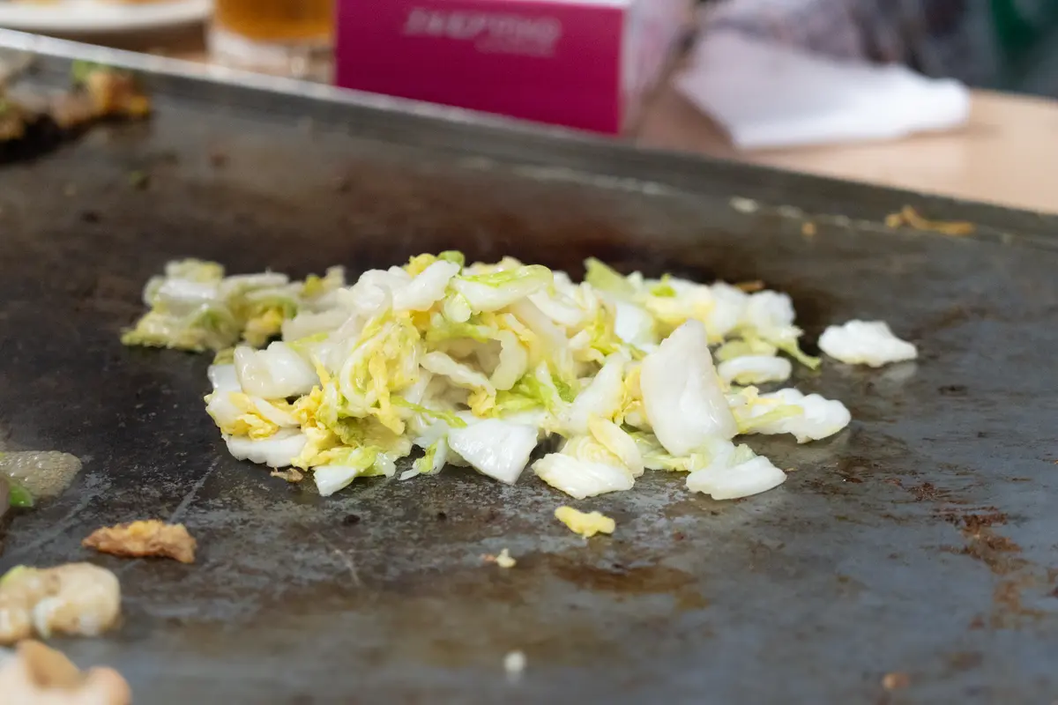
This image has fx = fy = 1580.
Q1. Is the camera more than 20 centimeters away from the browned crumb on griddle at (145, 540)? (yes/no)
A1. Yes.

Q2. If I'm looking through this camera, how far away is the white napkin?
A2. 87.6 centimeters.

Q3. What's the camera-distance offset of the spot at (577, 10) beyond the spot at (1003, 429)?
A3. 22.1 centimeters.

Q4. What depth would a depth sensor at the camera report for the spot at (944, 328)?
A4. 60.2 centimeters.

